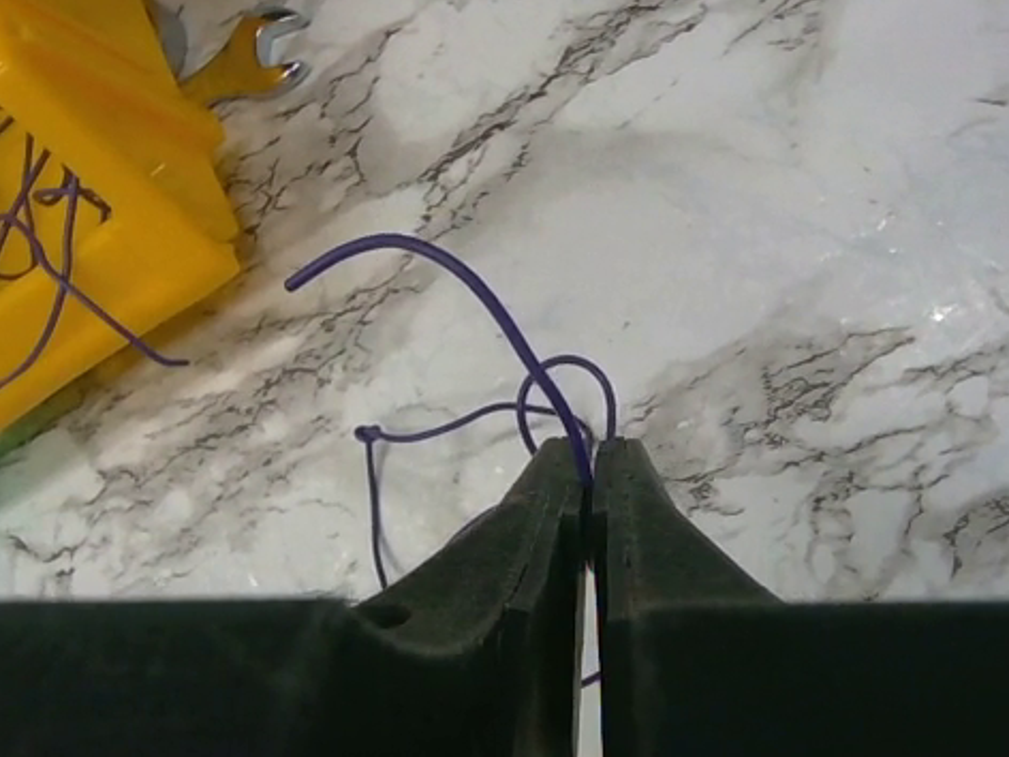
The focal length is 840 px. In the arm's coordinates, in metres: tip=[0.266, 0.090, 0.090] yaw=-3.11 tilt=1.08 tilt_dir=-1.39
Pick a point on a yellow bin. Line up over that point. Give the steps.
Yellow bin: pixel (48, 24)
Where the gripper would land: (685, 476)
Error right in the picture ≈ -0.137 m
Error up in the picture ≈ 0.108 m
Picture right, in the arm's axes = (cos(yaw), sin(yaw)) = (cos(-3.11), sin(-3.11)) = (-1.000, -0.032)
Picture up, in the arm's axes = (-sin(yaw), cos(yaw)) = (0.032, -1.000)
Move = error right × picture right + error up × picture up = -0.137 × (-1.000, -0.032) + 0.108 × (0.032, -1.000) = (0.140, -0.104) m
Goal = tip + move = (0.266, 0.090) + (0.140, -0.104) = (0.406, -0.014) m
Length of the move = √(0.140² + (-0.104)²) = 0.174 m
Lined up before the move (within 0.02 m)? 0.174 ≥ 0.02, so no
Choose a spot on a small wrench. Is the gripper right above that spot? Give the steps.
Small wrench: pixel (246, 69)
Where the gripper would land: (685, 476)
Error right in the picture ≈ -0.140 m
Error up in the picture ≈ 0.133 m
Picture right, in the arm's axes = (cos(yaw), sin(yaw)) = (cos(-3.11), sin(-3.11)) = (-1.000, -0.032)
Picture up, in the arm's axes = (-sin(yaw), cos(yaw)) = (0.032, -1.000)
Move = error right × picture right + error up × picture up = -0.140 × (-1.000, -0.032) + 0.133 × (0.032, -1.000) = (0.144, -0.129) m
Goal = tip + move = (0.266, 0.090) + (0.144, -0.129) = (0.410, -0.039) m
Length of the move = √(0.144² + (-0.129)²) = 0.193 m
Lined up (within 0.02 m)? 0.193 ≥ 0.02, so no
